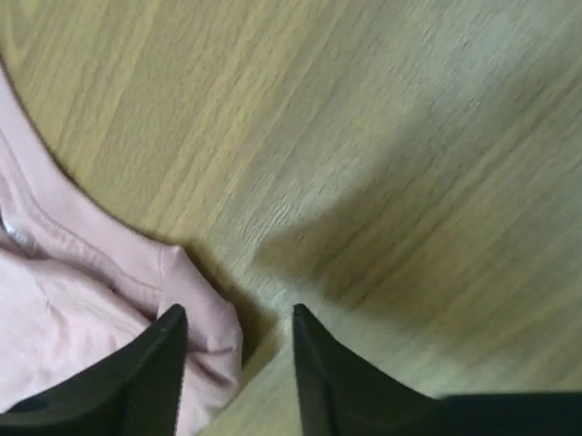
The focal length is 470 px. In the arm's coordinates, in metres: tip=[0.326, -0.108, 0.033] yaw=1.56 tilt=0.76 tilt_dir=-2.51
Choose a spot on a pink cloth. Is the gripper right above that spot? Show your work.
Pink cloth: at (5, 283)
Spot straight below the gripper: (266, 295)
Offset right in the picture ~ -0.133 m
Offset up in the picture ~ -0.014 m, ignoring height (the point only appears above the landing spot because of the viewpoint)
Picture right, in the arm's axes = (cos(yaw), sin(yaw)) = (cos(1.56), sin(1.56)) = (0.011, 1.000)
Picture up, in the arm's axes = (-sin(yaw), cos(yaw)) = (-1.000, 0.011)
Move = offset right * picture right + offset up * picture up = -0.133 * (0.011, 1.000) + (-0.014) * (-1.000, 0.011) = (0.013, -0.133) m
Target = tip + move = (0.326, -0.108) + (0.013, -0.133) = (0.339, -0.241) m
Distance to move = sqrt(0.013**2 + (-0.133)**2) = 0.134 m
Lined up (within 0.02 m)? 0.134 >= 0.02, so no
